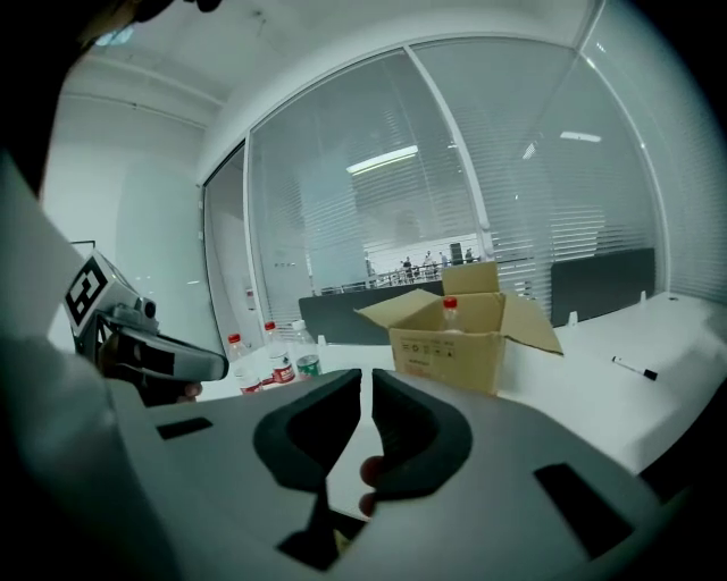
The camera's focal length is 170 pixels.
depth reading for the spot at pixel (248, 151): 36.8 inches
distance camera to the spot at pixel (433, 323): 18.2 inches
the spot at pixel (243, 151) distance from lens: 41.9 inches
lens-to-spot at pixel (460, 157) distance: 20.9 inches
range to the spot at pixel (418, 244): 26.7 inches
camera depth of the spot at pixel (419, 174): 24.5 inches
camera-to-spot at pixel (256, 149) distance: 36.0 inches
